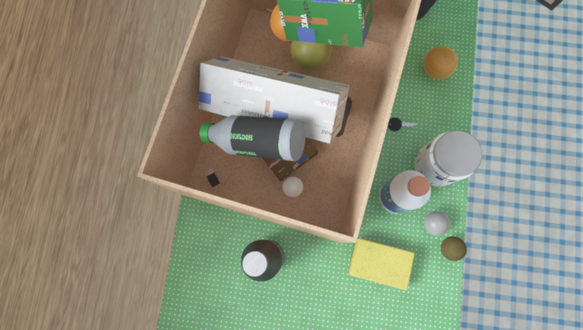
Tell me the distance between the surface at 304,327 and the ball at 454,248. (Unit: m) Digits only. Answer: 0.291
How far is the bottle at 405,192 from where the picture was taken (m)? Digits only. Answer: 0.624
Depth to the surface at 60,93, please. (Unit: m) Digits only. Answer: 0.649
Please give distance of the plug at 212,177 from the key at 398,124. (Unit: m) Digits only. Answer: 0.363
i need the depth for the surface at 394,202
(Unit: m) Digits only. Answer: 0.656
Range to the surface at 446,71 (m)? Digits only. Answer: 0.747
